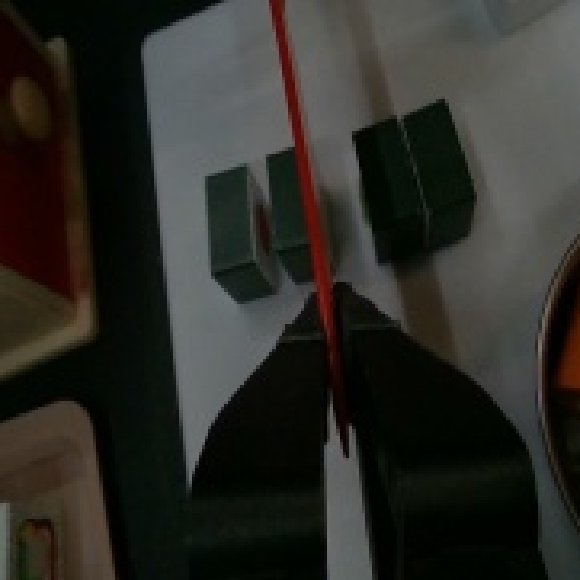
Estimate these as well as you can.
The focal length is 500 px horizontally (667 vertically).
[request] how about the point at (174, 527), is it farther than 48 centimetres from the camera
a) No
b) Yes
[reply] a) No
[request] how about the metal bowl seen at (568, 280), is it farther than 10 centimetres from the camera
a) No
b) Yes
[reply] b) Yes
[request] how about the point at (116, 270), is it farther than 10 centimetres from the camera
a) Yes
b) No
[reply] a) Yes
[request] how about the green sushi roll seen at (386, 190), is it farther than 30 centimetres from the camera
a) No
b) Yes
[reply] a) No
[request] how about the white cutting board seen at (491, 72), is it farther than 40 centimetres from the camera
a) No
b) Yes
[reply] a) No
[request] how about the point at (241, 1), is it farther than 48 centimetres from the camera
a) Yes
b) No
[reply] b) No
